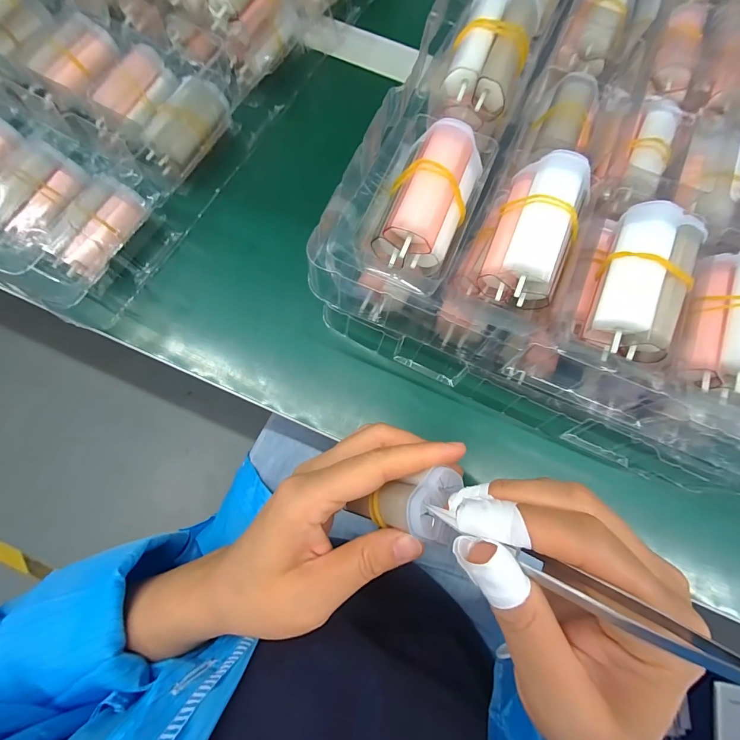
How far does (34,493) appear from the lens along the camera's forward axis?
82.0 centimetres

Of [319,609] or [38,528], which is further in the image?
[38,528]

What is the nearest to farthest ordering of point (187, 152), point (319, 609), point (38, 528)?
point (319, 609) → point (187, 152) → point (38, 528)

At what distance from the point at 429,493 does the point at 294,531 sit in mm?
62

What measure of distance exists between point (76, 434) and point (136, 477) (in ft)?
0.562

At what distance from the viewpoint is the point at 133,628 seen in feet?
0.610

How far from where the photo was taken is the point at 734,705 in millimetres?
419

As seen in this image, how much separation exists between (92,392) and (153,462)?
223mm

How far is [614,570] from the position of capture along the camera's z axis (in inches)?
4.54

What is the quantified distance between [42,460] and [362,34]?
3.365ft

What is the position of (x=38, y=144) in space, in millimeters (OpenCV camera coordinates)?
(-214, -146, 234)

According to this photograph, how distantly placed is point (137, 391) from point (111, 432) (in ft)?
0.408

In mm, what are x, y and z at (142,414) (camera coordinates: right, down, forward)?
(-561, 109, 892)

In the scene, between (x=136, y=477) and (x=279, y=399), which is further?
(x=136, y=477)

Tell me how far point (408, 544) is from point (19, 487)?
1.042m

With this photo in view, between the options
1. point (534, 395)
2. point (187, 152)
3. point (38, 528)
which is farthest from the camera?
point (38, 528)

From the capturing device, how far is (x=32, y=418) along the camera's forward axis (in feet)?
2.652

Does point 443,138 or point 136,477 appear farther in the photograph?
point 136,477

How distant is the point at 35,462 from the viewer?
2.690ft

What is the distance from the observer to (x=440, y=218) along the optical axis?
16.5 centimetres

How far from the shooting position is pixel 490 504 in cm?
13.6

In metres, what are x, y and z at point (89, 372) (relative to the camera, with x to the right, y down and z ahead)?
(-0.632, 0.005, 0.817)

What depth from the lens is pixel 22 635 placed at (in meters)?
0.184
